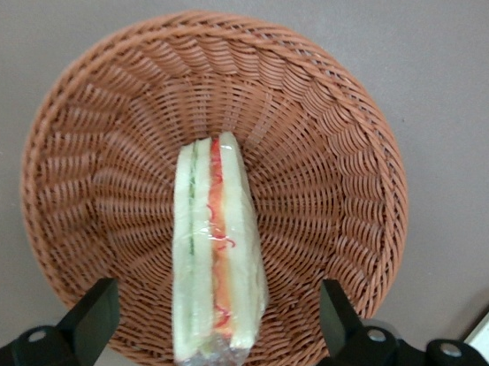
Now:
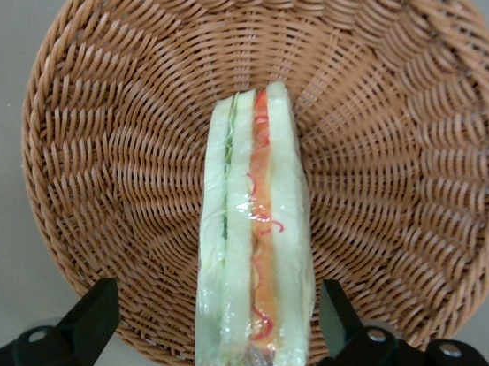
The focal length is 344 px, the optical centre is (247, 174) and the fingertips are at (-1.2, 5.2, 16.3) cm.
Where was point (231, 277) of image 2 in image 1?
[198, 283]
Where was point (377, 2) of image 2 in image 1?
[294, 74]
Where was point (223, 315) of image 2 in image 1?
[192, 311]
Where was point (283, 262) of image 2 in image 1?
[235, 269]
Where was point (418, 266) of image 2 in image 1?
[346, 266]
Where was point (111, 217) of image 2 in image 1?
[97, 244]
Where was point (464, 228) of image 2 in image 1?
[373, 235]
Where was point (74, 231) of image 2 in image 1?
[66, 258]
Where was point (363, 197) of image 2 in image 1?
[301, 215]
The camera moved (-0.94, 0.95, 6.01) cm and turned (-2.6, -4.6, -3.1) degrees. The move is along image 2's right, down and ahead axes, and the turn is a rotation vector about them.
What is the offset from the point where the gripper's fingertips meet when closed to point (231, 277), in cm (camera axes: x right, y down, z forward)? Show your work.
Match in image 1: (198, 283)
Lens distortion: small
Without the rotation = (198, 283) rotated by (2.6, 4.6, 3.1) degrees = (221, 263)
Shift in y = 263 - 277 = -14 px
Pixels from centre = 263 - 174 = 89 px
Depth = (focal length × move down - pixels from centre × move ahead) / shift = (344 × 0.95 - 89 × 6.01) / (-14) = (326.8 - 534.89) / (-14) = -208.09 / (-14) = 14.9 cm
Right of the camera = (x - centre x) × depth / focal length = (231 - 247) × 14.9 / 344 = -0.7 cm
Down from the camera = (y - centre y) × depth / focal length = (277 - 174) × 14.9 / 344 = 4.5 cm
From the fingertips = (right, down, depth) - fingertips = (-0.7, 4.5, 14.9) - (-1.2, 5.2, 16.3) = (0.5, -0.7, -1.4) cm
Between the fingers? yes
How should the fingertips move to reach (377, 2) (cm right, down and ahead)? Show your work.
Match in image 1: (294, 74)
Lens distortion: small
Without the rotation = (294, 74) rotated by (2.6, 4.6, 3.1) degrees = (329, 59)
Shift in y = 59 - 2 = 57 px
Pixels from centre = 59 - 174 = -115 px
Depth = (focal length × move down - pixels from centre × move ahead) / shift = (344 × 0.95 - (-115) × 6.01) / 57 = (326.8 - (-691.15)) / 57 = 1017.95 / 57 = 17.9 cm
Right of the camera = (x - centre x) × depth / focal length = (377 - 247) × 17.9 / 344 = 6.8 cm
Down from the camera = (y - centre y) × depth / focal length = (2 - 174) × 17.9 / 344 = -8.9 cm
From the fingertips = (right, down, depth) - fingertips = (6.8, -8.9, 17.9) - (-1.2, 5.2, 16.3) = (8.0, -14.1, 1.6) cm
Between the fingers? no
